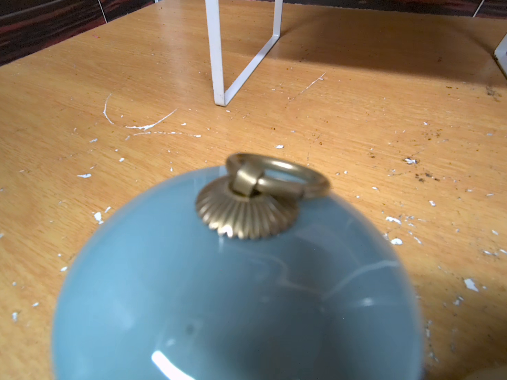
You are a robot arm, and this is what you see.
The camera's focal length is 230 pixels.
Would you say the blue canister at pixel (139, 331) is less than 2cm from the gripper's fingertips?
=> No.
